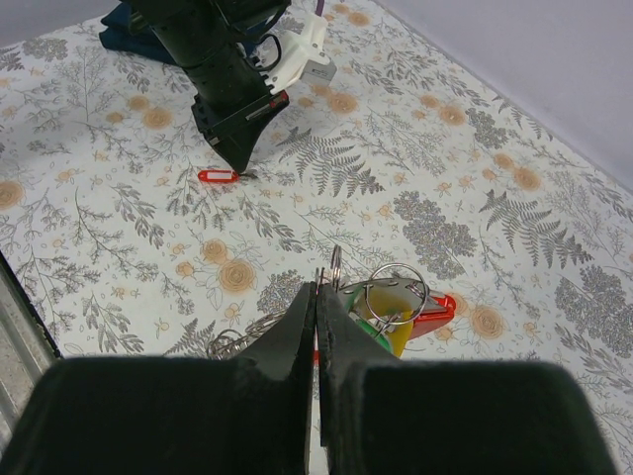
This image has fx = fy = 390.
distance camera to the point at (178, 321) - 40.2 cm.
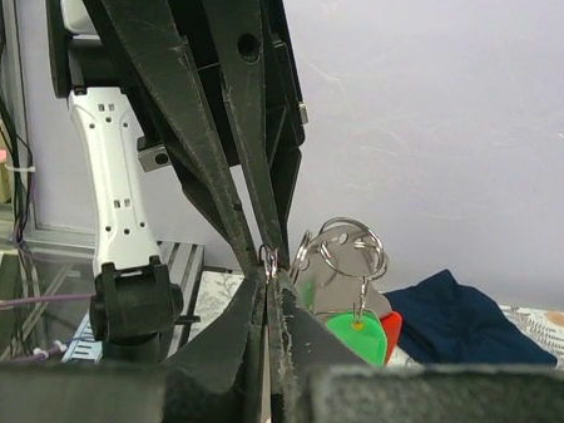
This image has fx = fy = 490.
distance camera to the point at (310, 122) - 74.7 cm.
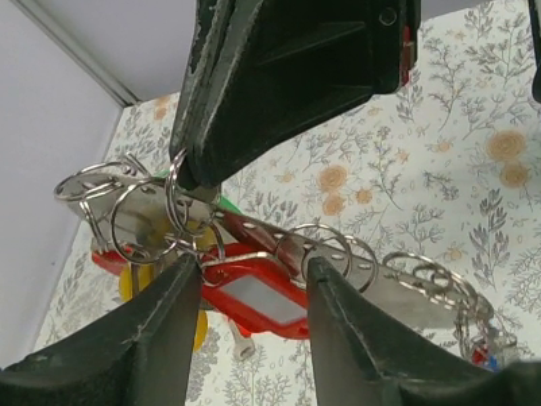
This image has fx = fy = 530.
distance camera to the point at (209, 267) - 16.4 cm.
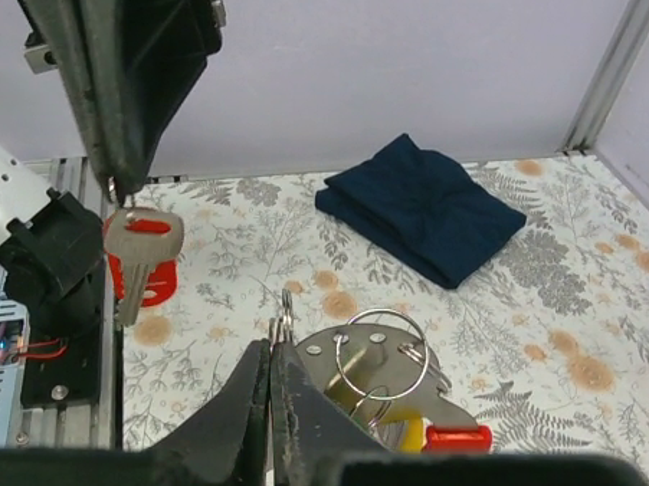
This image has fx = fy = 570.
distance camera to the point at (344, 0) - 72.1 cm.
